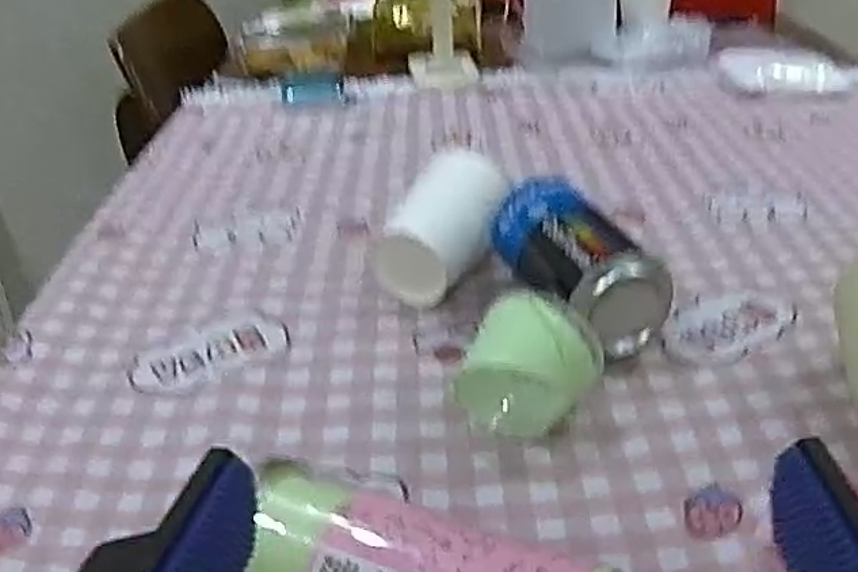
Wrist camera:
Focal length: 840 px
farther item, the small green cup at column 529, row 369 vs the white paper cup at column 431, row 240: The white paper cup.
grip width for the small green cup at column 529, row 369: 0.06 m.
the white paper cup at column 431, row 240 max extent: 0.10 m.
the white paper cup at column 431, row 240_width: 0.06 m.
